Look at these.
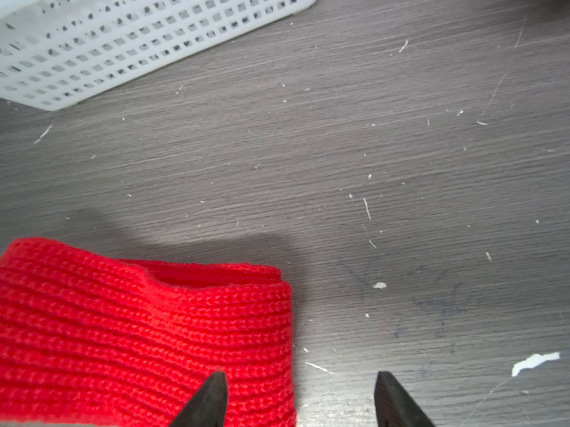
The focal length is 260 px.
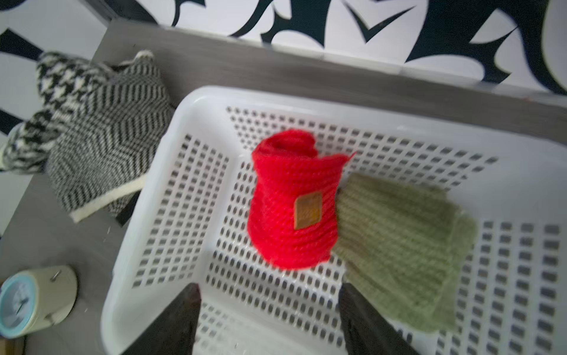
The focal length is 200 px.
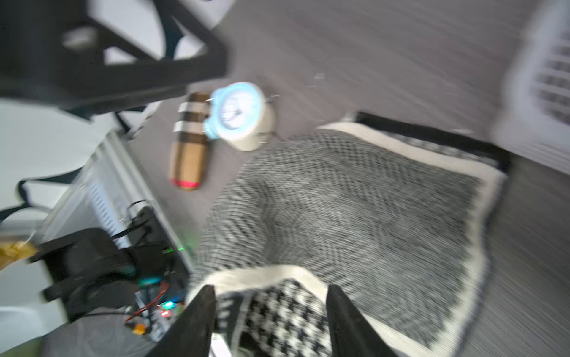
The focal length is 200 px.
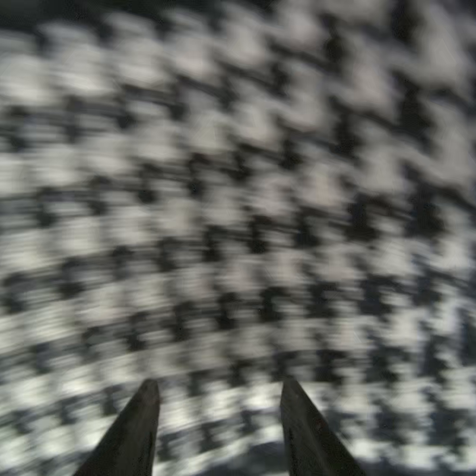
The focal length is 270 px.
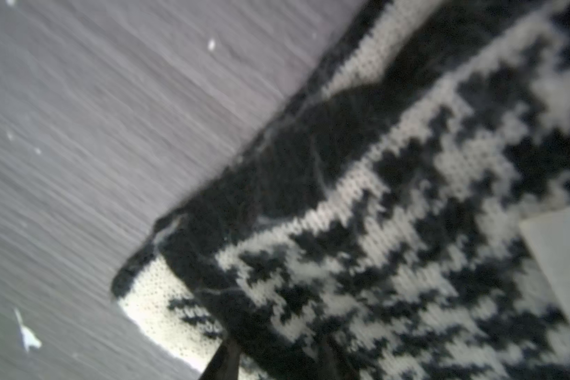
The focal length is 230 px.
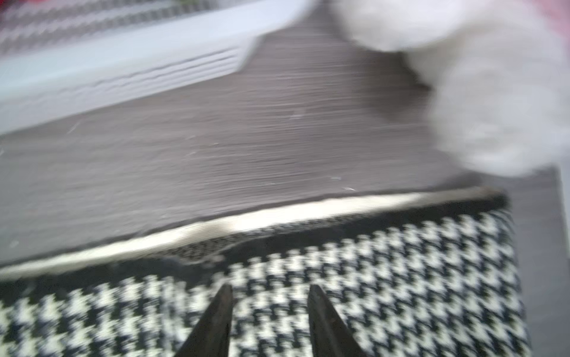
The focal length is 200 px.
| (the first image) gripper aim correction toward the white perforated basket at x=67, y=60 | left by 0.172m, up by 0.108m |
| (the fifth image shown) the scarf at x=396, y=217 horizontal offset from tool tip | right by 0.034m |
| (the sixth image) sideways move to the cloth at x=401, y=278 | right by 0.124m |
